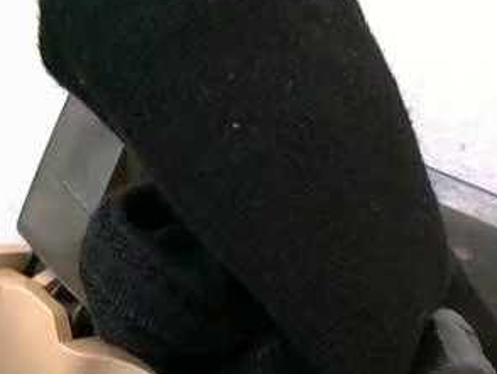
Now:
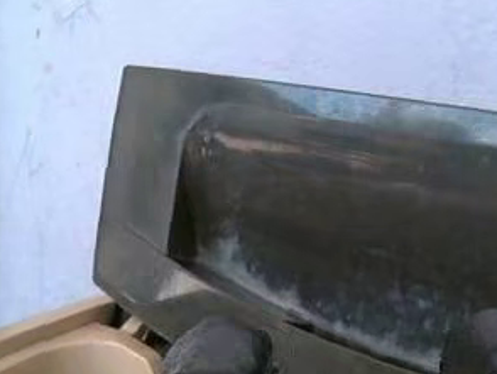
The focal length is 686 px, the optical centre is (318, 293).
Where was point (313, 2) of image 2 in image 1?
hidden
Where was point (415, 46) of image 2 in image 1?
hidden
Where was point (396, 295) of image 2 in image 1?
hidden
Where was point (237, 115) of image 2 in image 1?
hidden
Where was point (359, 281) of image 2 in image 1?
hidden
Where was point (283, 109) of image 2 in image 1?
hidden
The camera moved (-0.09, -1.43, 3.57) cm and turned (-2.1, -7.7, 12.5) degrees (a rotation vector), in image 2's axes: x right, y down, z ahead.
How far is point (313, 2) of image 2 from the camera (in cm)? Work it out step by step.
Same point in image 1: hidden, so can't triangulate
Depth ≈ 47.8 cm
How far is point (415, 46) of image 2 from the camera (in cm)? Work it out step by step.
Same point in image 1: hidden, so can't triangulate
Depth ≈ 45.1 cm
